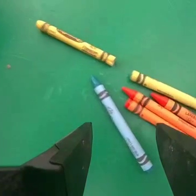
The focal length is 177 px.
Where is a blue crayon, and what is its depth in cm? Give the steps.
Position in the image: (121, 124)
Edges: (91, 77), (149, 169)
Size in pixels = √((149 - 91)² + (169 - 77)²) = 109 px
Actual size ≈ 8.9 cm
Depth = focal length × actual size / size in pixels = 177 × 8.9 / 109 = 14.5 cm
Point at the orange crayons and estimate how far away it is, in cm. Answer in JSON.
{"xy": [181, 122], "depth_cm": 13.9}
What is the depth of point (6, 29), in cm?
16.5
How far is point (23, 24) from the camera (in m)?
0.165
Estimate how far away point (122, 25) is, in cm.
16.0
